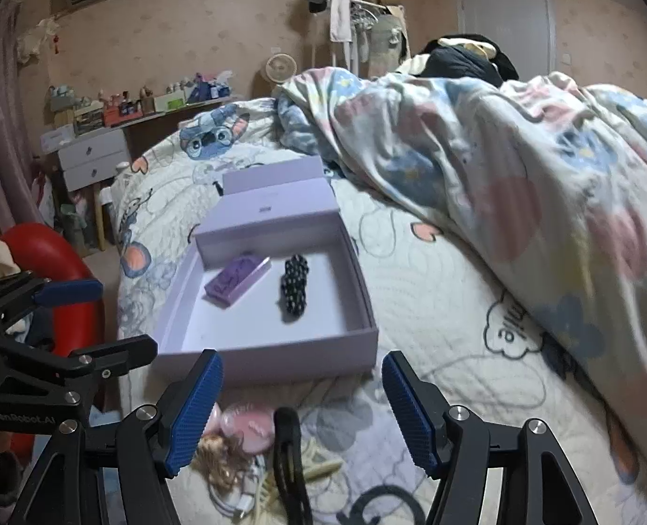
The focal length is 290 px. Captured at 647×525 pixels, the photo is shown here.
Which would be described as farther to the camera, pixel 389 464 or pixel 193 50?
pixel 193 50

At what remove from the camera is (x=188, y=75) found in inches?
57.97

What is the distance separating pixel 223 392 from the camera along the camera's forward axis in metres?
0.260

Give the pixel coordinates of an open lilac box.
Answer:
(365, 313)

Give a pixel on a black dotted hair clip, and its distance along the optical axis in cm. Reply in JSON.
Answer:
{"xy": [293, 286], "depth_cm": 33.6}

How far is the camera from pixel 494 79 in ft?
1.917

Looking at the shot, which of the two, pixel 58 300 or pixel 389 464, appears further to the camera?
pixel 389 464

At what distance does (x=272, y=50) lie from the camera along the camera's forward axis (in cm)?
165.8

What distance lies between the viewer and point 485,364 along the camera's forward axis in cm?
26.6

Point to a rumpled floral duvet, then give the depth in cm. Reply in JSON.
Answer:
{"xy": [521, 167], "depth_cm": 30.3}

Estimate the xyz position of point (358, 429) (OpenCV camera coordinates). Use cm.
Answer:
(3.4, 15.0, 23.0)

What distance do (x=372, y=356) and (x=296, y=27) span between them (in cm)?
232.8

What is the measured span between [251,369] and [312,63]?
2.197 meters

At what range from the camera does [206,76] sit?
1534 millimetres

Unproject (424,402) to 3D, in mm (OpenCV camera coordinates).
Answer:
(32, 43, 78)

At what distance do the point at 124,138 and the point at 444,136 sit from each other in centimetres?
148.9

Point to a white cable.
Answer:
[245, 503]

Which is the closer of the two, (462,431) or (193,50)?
(462,431)

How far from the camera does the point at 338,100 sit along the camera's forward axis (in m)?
0.738

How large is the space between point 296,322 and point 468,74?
76.1 cm

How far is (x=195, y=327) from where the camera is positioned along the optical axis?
0.329 m

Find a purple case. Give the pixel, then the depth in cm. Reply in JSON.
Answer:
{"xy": [237, 278], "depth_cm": 37.1}
